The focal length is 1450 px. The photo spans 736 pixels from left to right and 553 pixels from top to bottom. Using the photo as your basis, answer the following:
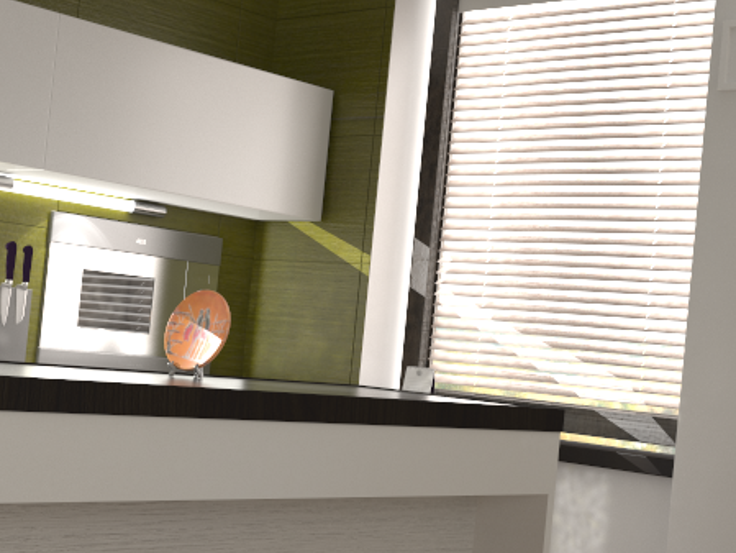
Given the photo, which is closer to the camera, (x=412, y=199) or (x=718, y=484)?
(x=718, y=484)

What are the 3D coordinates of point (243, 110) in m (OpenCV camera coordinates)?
(-0.38, -0.51, 4.53)

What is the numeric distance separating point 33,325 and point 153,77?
0.82m

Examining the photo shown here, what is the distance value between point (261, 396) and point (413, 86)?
7.59 feet

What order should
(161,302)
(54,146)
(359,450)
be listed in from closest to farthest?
1. (359,450)
2. (54,146)
3. (161,302)

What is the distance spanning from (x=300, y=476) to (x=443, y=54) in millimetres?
2319

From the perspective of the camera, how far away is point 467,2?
470 cm

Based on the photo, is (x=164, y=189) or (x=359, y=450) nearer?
(x=359, y=450)

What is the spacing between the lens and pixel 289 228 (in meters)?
4.91

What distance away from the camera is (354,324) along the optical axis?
4.65 meters

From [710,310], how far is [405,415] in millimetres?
1095

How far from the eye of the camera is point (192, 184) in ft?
14.4

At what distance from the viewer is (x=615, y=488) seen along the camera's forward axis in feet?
12.8

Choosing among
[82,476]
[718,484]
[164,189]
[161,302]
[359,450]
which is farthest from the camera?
[161,302]

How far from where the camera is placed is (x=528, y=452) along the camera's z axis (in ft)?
10.5

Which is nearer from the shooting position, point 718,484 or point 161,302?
point 718,484

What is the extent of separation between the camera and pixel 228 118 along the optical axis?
177 inches

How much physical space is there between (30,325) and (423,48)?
1537 millimetres

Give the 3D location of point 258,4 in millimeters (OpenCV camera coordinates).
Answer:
(-371, -925, 5004)

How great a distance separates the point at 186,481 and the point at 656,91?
11.4 metres

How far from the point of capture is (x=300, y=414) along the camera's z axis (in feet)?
8.86

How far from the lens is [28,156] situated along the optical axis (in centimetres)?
399

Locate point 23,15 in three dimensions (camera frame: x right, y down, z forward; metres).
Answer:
(-0.92, -0.70, 3.97)
